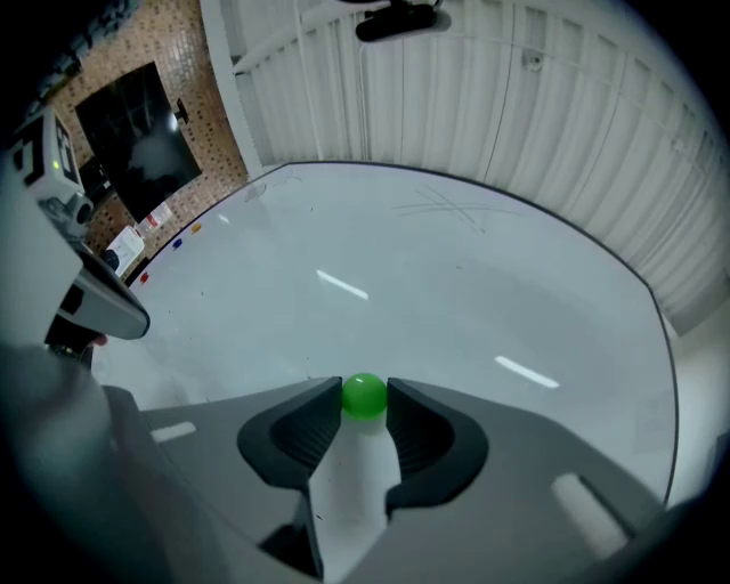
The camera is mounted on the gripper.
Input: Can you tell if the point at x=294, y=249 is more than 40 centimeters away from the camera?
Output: no
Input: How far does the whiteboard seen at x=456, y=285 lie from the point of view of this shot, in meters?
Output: approx. 0.159 meters
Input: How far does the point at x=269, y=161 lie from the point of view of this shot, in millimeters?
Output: approx. 2542 millimeters
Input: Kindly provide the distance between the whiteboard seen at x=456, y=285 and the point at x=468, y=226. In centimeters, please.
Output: approx. 12.0 centimeters
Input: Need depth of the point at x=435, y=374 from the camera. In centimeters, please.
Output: approx. 11.3 centimeters
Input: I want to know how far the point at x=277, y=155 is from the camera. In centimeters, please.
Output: approx. 238.9 centimeters
